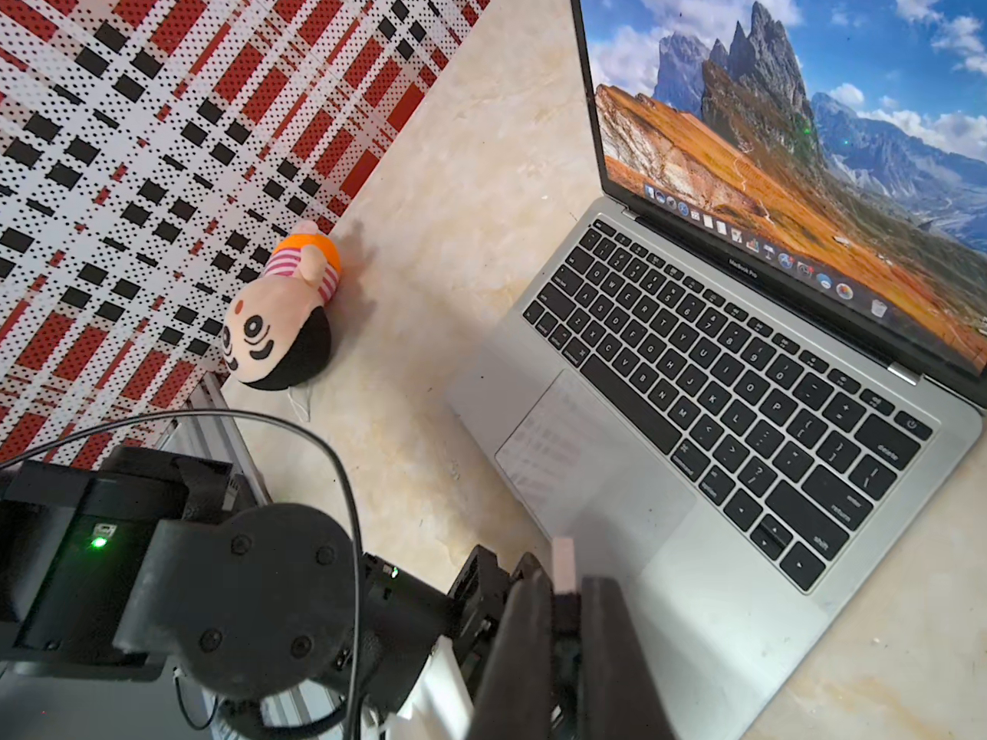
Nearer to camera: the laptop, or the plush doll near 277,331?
the laptop
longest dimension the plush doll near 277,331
17.1 centimeters
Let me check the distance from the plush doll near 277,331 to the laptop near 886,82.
52.6 centimeters
